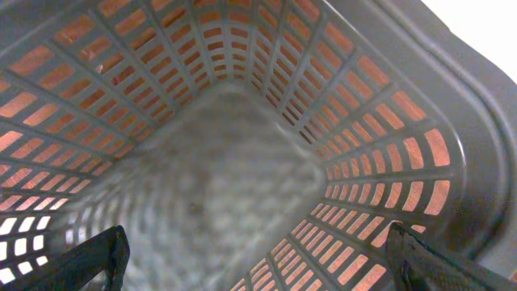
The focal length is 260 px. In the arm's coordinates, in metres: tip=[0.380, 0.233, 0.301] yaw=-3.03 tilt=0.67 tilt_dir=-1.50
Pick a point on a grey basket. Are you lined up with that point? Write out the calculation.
Grey basket: at (392, 103)
Spot straight below the gripper: (252, 211)
Error right in the image ≈ 0.100 m
Error up in the image ≈ 0.084 m
Image right, in the arm's axes = (cos(yaw), sin(yaw)) = (cos(-3.03), sin(-3.03)) = (-0.994, -0.111)
Image up, in the arm's axes = (-sin(yaw), cos(yaw)) = (0.111, -0.994)
Move = error right · image right + error up · image up = 0.100 · (-0.994, -0.111) + 0.084 · (0.111, -0.994) = (-0.090, -0.095) m
Goal = tip + move = (0.380, 0.233) + (-0.090, -0.095) = (0.290, 0.138) m
Length of the move = √((-0.090)² + (-0.095)²) = 0.131 m
Lined up (within 0.02 m)? 0.131 ≥ 0.02, so no
